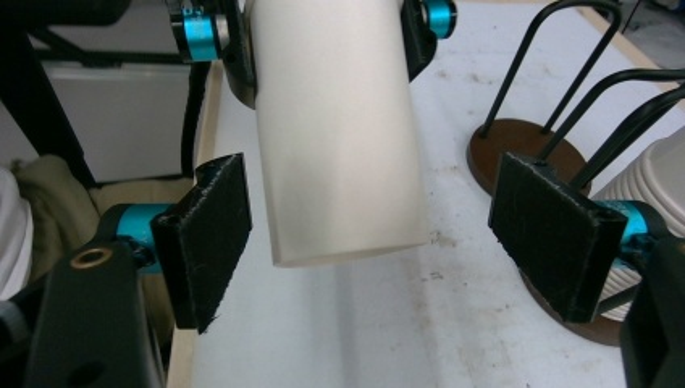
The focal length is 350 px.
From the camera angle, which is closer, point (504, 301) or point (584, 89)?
point (504, 301)

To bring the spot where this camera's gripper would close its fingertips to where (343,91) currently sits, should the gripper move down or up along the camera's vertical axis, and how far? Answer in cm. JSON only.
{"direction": "up", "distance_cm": 3.8}

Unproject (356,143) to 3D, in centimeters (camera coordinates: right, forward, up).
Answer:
(0.4, 10.6, 1.5)

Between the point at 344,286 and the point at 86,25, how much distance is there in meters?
0.353

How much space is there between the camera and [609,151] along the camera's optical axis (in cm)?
19.4

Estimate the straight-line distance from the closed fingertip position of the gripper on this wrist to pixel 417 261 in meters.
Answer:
0.156

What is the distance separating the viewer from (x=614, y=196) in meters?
0.200

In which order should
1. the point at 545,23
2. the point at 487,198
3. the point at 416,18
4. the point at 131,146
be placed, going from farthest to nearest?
the point at 131,146, the point at 545,23, the point at 487,198, the point at 416,18

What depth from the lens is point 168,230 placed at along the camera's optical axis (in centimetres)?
6.4

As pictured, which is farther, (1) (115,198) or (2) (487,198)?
(1) (115,198)

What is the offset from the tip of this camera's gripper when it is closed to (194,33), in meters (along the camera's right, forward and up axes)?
(-0.058, 0.005, 0.060)

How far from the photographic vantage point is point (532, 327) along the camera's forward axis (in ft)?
0.761

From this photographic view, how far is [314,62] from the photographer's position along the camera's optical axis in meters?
0.108

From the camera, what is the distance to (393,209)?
0.108 m

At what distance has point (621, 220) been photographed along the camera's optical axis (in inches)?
2.52

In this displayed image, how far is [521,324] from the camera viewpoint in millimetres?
233

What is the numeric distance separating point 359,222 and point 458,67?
0.370 m

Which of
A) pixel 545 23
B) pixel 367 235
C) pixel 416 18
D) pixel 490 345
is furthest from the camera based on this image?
pixel 545 23

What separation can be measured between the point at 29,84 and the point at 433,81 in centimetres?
46.5

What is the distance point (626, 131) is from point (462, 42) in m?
0.309

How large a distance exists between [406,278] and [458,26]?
38.0 cm

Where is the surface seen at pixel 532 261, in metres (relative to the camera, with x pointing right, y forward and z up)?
(0.044, 0.080, -0.016)

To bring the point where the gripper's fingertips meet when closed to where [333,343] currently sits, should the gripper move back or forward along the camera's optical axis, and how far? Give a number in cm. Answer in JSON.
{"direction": "forward", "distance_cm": 10.4}

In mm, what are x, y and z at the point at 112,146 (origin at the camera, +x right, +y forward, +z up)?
(-726, 1102, 149)

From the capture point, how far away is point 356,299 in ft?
0.769
